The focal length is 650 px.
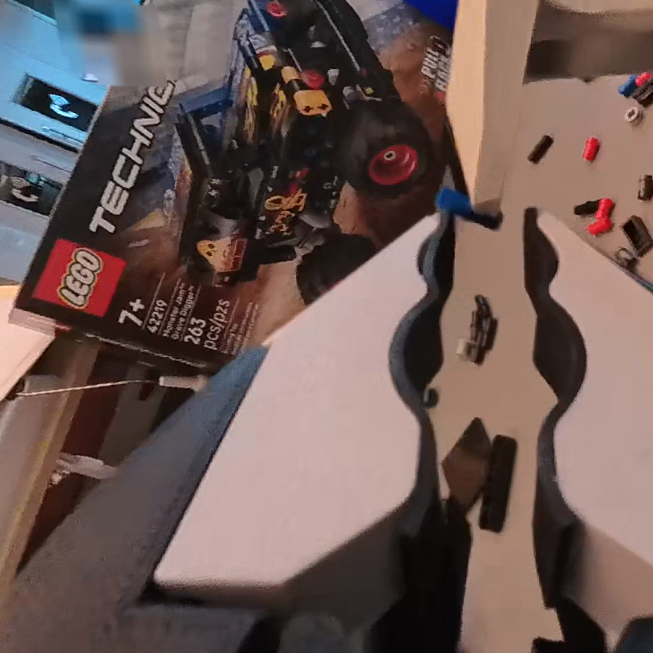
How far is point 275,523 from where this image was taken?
74 mm

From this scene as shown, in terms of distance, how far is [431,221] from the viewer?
0.414 feet

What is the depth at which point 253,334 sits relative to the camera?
36.6cm

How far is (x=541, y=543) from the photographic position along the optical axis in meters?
0.08

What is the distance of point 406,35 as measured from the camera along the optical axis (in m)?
0.41

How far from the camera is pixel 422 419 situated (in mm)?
83

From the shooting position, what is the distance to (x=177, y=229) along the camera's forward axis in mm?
355

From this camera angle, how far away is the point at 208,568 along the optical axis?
0.07 metres

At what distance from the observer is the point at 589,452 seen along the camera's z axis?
7.3 centimetres
